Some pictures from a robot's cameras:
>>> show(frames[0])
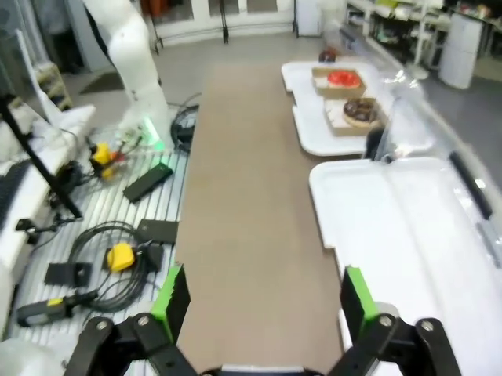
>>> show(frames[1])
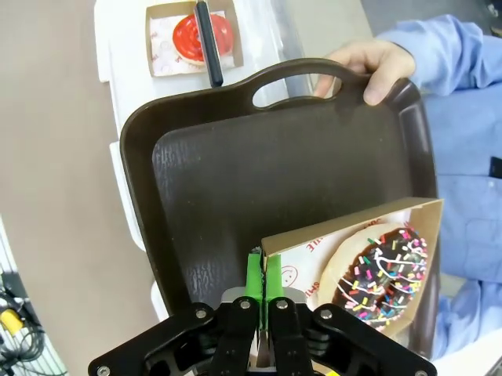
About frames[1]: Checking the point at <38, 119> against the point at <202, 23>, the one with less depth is the point at <202, 23>.
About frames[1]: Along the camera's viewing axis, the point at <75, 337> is 39.3 cm out.
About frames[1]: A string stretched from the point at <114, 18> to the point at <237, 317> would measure 47.5 cm.
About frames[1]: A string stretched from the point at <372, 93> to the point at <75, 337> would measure 57.5 cm.
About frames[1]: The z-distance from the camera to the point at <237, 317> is 9.4 cm.
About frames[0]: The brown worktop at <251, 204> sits 50.8 cm from the camera.
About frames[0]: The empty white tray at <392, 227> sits 44.4 cm from the camera.
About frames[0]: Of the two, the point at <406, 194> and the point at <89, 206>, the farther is the point at <89, 206>.
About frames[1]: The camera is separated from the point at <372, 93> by 22.5 cm.
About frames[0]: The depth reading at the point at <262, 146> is 61.4 cm.
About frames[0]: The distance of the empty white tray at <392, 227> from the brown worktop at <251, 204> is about 25.2 cm.
